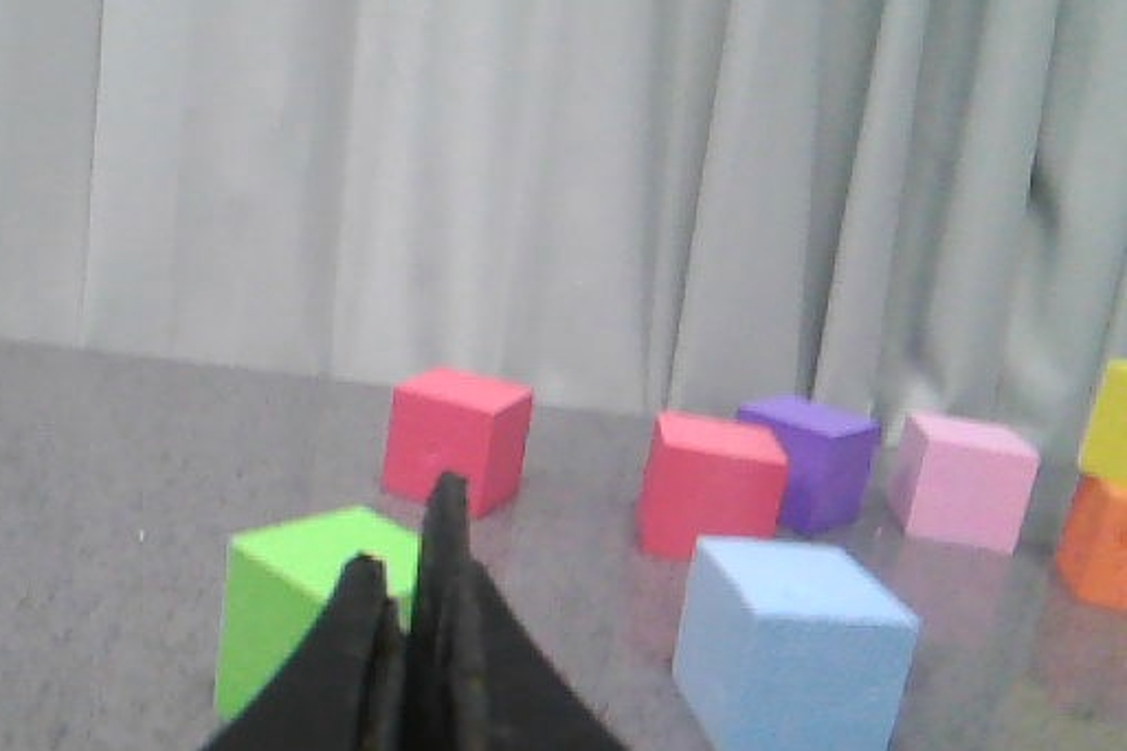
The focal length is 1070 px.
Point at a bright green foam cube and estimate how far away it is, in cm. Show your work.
Position in the image: (284, 569)
Opposite edges: (221, 634), (403, 527)
Size in pixels = sqrt((403 - 221)**2 + (634 - 527)**2) = 211 px
True size ~ 7.2 cm
Depth = focal length * true size / size in pixels = 1070 * 7.2 / 211 = 36.5 cm
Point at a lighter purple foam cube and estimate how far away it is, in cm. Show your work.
Position in the image: (831, 444)
Opposite edges: (798, 396), (849, 520)
Size in pixels = sqrt((849 - 798)**2 + (520 - 396)**2) = 134 px
True size ~ 7.9 cm
Depth = focal length * true size / size in pixels = 1070 * 7.9 / 134 = 63.1 cm
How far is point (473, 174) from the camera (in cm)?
78.3
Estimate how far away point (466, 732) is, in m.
0.080
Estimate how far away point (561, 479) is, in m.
0.660
